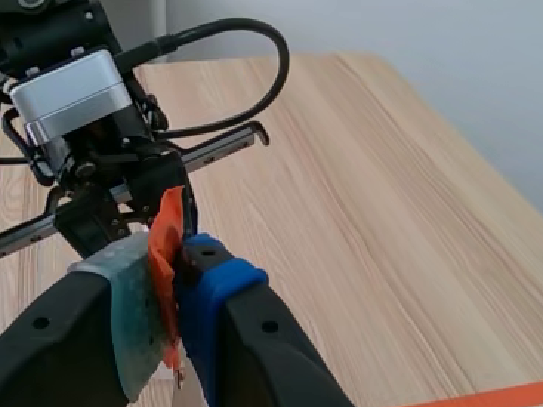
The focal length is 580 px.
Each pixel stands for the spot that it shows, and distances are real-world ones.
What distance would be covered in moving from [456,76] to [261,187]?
2.102ft

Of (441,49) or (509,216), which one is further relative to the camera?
(441,49)

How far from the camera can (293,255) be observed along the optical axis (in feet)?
1.926

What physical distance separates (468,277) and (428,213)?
0.336 ft

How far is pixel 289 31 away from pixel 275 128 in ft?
1.916

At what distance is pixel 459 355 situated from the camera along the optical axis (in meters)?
0.499

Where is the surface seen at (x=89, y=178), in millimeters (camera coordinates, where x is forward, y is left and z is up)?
(282, 90, 12)

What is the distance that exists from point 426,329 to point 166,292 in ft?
1.469

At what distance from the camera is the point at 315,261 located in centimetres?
58.3

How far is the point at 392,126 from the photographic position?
2.668ft

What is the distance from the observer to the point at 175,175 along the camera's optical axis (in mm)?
285

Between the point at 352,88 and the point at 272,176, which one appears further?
the point at 352,88

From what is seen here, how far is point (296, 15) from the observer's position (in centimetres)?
127.1

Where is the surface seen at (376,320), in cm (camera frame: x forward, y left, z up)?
(52.5, -9.4, -10.6)

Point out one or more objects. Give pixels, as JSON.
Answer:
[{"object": "orange clip", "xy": [169, 249]}]

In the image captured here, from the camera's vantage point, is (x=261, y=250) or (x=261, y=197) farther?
(x=261, y=197)

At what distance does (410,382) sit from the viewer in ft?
1.551

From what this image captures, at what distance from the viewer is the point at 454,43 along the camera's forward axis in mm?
1127
